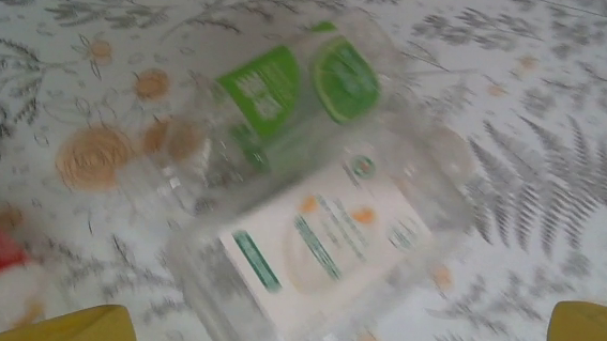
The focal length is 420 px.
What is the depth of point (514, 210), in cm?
28.0
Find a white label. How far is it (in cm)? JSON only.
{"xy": [323, 239], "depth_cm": 19.6}
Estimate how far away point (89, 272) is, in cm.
21.9
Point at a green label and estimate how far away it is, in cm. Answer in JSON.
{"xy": [287, 90], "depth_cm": 20.9}
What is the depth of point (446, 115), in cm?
29.1
